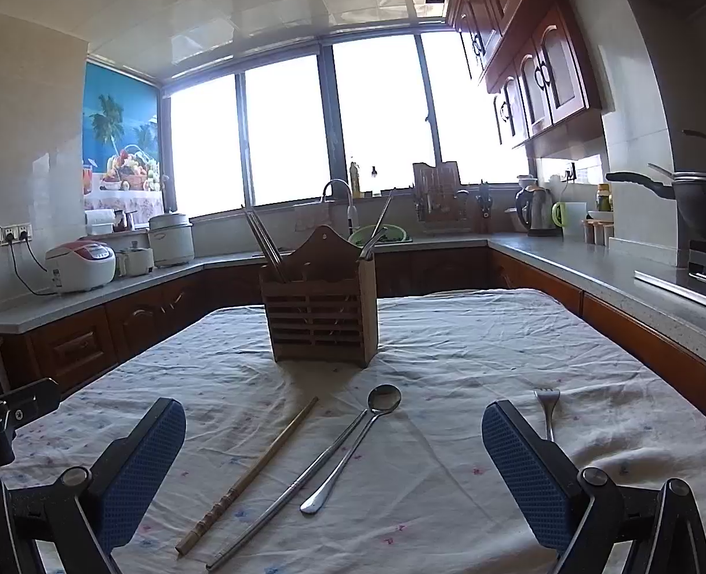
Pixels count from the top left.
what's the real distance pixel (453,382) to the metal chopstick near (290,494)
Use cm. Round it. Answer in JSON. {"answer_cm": 23}
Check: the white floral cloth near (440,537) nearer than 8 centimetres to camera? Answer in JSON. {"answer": false}
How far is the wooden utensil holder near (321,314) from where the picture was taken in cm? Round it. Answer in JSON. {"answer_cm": 48}
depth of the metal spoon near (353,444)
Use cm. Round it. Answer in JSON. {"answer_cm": 30}
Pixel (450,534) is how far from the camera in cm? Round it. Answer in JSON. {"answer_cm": 18}
